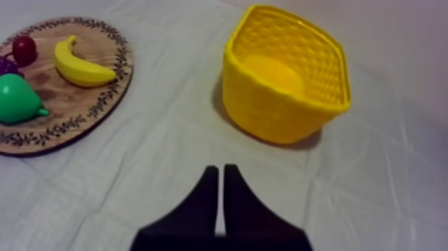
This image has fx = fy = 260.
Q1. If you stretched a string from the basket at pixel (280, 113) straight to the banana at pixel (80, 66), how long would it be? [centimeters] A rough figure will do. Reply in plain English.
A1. The estimated distance from the banana at pixel (80, 66) to the basket at pixel (280, 113) is 28 cm.

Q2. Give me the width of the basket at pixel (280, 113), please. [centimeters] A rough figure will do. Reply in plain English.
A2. The basket at pixel (280, 113) has a width of 16 cm.

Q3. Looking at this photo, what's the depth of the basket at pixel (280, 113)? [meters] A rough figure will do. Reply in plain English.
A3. The camera sees the basket at pixel (280, 113) at a depth of 0.31 m.

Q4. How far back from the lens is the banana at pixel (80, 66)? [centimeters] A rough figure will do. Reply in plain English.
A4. From where the picture was taken, the banana at pixel (80, 66) is about 31 cm away.

